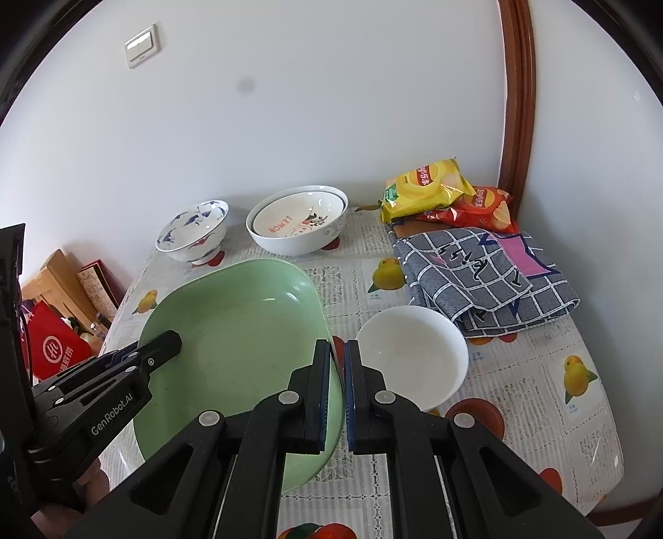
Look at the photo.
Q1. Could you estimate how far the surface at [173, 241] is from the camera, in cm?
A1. 49.8 cm

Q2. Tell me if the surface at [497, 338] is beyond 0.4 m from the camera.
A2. No

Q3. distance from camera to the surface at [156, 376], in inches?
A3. 5.5 in

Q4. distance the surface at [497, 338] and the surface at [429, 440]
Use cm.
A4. 31.3 cm

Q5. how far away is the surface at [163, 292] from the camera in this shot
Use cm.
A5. 45.2 cm

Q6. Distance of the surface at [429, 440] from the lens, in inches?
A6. 2.2 in

